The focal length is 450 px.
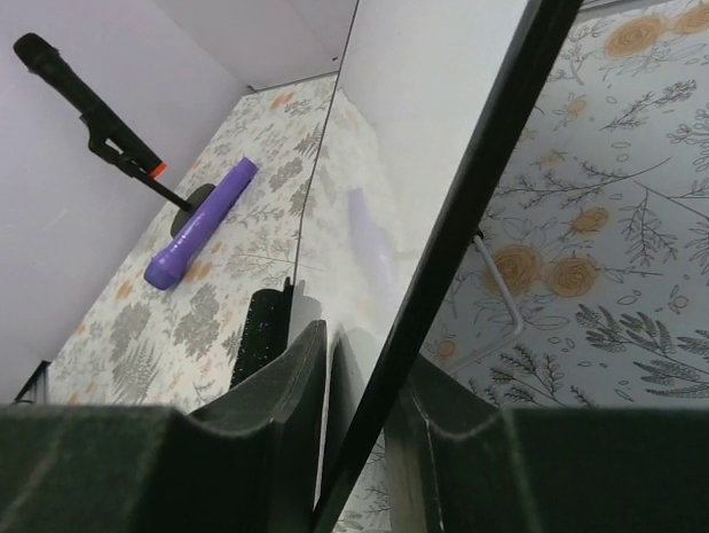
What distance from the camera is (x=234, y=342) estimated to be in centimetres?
47.3

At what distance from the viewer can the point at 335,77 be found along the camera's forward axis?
681mm

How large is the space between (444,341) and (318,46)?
0.57 meters

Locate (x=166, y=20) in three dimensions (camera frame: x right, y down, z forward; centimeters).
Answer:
(-38.7, -50.8, 92.6)

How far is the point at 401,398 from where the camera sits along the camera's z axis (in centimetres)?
8.5

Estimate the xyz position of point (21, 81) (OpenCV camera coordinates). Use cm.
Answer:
(-60.7, -33.6, 81.8)

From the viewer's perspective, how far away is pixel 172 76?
3.125ft

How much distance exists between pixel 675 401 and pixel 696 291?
5.5 cm

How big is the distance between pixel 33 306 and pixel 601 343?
102.3cm

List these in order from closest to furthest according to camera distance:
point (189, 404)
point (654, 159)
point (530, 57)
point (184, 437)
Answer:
point (184, 437), point (530, 57), point (654, 159), point (189, 404)

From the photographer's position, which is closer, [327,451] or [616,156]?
[327,451]

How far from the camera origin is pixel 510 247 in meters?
0.30

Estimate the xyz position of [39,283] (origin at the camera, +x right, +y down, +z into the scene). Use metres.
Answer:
(-0.631, 0.034, 0.896)

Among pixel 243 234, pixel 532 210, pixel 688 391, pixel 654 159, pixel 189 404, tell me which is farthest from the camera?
pixel 243 234

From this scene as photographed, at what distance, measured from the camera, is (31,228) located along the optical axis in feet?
2.85

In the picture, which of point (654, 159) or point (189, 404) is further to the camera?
point (189, 404)

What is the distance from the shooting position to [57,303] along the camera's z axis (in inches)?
36.24

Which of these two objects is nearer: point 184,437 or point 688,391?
point 184,437

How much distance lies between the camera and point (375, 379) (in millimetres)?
88

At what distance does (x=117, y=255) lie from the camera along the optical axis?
962mm

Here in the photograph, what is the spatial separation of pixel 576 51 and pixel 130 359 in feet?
2.13

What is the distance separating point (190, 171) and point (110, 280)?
0.923ft

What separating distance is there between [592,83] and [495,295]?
17.9cm
